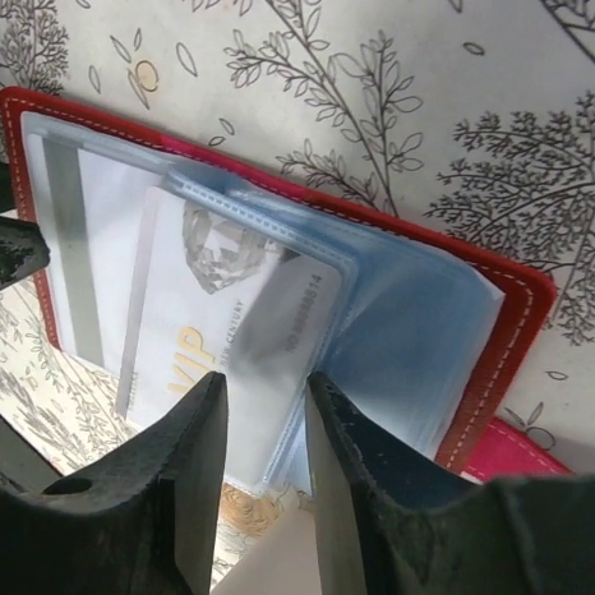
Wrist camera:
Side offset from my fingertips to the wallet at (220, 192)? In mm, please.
left 11 millimetres
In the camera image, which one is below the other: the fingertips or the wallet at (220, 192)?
the fingertips
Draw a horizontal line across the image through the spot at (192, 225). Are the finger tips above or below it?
below
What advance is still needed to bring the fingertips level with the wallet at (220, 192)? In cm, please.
2.7 centimetres
